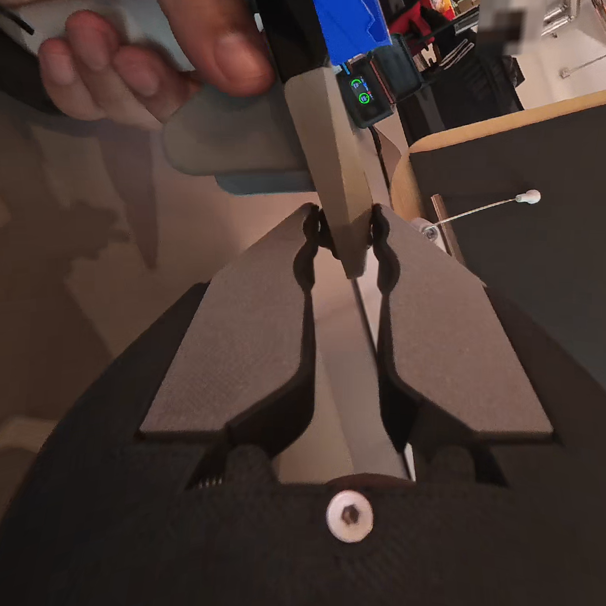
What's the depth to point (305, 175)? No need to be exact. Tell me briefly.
About 15 cm from the camera.

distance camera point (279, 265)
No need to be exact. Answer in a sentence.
It's about 10 cm away.

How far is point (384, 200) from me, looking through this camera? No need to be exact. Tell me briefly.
48 cm from the camera.

